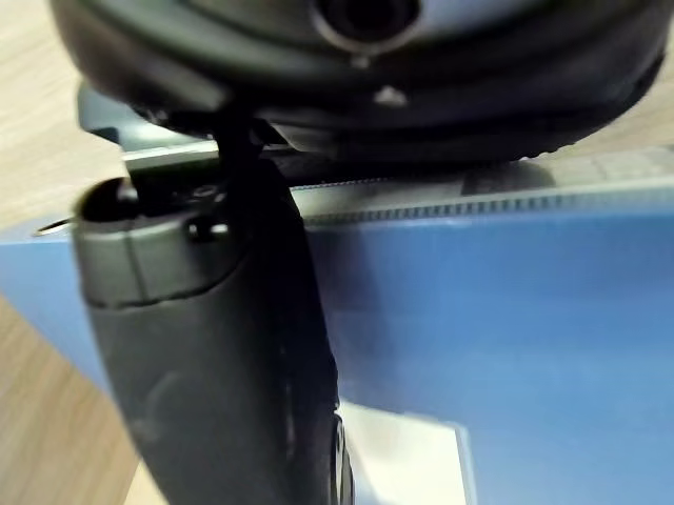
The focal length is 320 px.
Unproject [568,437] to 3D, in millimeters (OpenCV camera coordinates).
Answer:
(70, 55, 99)

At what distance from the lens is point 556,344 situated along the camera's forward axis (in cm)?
8.0

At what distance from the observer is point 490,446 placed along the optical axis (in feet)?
0.327

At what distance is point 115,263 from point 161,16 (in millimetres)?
33

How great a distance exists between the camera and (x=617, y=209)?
0.062 meters

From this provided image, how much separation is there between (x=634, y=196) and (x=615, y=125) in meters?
0.146

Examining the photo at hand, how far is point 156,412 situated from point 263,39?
0.060m

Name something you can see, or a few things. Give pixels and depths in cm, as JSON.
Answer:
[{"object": "white label", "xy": [405, 459], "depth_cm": 11.4}, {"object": "blue folder", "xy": [526, 317], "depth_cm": 7.9}]

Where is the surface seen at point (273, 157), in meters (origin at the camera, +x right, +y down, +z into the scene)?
(-0.016, -0.024, 0.076)

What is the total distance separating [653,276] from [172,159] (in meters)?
0.096

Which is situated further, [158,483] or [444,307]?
[444,307]

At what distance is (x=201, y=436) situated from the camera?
0.056 metres

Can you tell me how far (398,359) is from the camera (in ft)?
0.316

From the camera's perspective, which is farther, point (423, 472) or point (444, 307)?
point (423, 472)

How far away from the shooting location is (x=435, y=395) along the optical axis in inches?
3.70

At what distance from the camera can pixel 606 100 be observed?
0.174 ft

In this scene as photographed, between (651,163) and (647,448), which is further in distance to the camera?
(647,448)

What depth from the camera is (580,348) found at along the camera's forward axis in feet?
0.260
